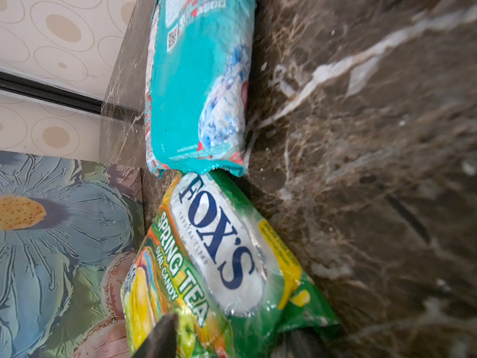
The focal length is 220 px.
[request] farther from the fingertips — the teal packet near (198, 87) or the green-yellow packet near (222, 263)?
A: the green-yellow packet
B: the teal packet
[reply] B: the teal packet
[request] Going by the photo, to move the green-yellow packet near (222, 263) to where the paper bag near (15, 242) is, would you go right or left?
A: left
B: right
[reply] A: left
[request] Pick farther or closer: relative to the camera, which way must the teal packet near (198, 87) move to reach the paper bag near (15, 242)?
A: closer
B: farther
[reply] B: farther
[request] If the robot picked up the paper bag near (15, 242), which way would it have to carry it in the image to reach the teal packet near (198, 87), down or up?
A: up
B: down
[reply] A: up
